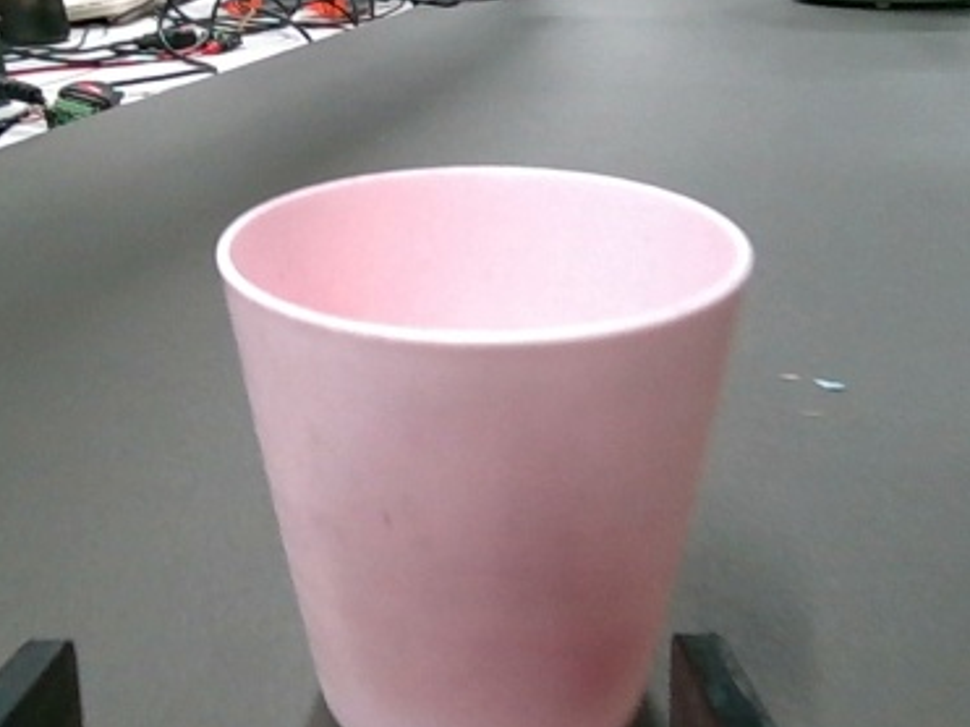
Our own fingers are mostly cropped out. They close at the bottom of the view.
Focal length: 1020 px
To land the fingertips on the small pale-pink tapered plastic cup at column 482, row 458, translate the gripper 0.6 inches to the right, 2.0 inches up and 1.6 inches back.
